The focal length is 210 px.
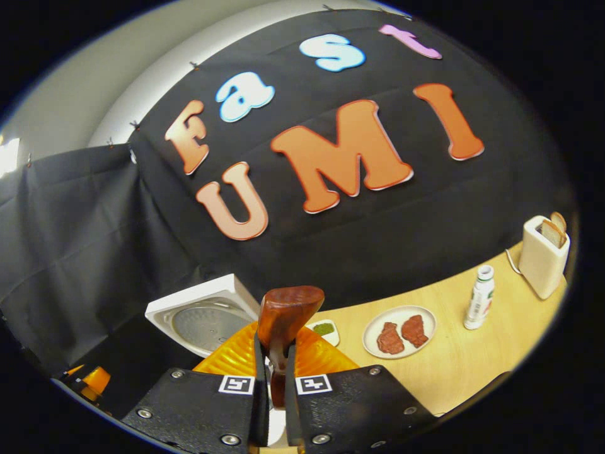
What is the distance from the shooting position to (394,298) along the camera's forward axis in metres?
0.604

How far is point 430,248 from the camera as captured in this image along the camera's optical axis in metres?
0.600

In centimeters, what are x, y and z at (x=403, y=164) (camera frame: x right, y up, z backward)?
(31.7, 21.4, -54.2)

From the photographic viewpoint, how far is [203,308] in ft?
0.990

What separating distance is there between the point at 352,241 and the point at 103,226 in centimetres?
118.2

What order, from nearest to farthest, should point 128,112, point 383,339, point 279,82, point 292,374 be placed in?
1. point 292,374
2. point 383,339
3. point 279,82
4. point 128,112

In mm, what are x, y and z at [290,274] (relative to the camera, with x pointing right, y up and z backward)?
(-44, -217, -791)

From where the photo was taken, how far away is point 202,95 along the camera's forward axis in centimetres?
59.8

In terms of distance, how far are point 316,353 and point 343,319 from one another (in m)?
0.613

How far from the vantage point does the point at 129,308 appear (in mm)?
615

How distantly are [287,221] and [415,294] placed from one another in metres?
0.540

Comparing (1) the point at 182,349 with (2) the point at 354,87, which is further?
(1) the point at 182,349

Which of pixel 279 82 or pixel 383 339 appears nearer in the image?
pixel 383 339

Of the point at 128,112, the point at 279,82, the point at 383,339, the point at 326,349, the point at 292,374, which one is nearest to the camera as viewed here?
the point at 292,374

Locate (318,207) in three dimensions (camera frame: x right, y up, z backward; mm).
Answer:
(54, 72, -663)

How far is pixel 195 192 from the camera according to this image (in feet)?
2.556

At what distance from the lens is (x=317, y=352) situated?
0.306 feet

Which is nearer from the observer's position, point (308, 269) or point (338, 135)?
point (338, 135)

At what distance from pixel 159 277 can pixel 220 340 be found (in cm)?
76.8

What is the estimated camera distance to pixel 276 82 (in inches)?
20.86

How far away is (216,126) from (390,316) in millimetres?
965

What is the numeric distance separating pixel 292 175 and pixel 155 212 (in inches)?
32.31

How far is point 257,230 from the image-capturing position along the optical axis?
2.479ft
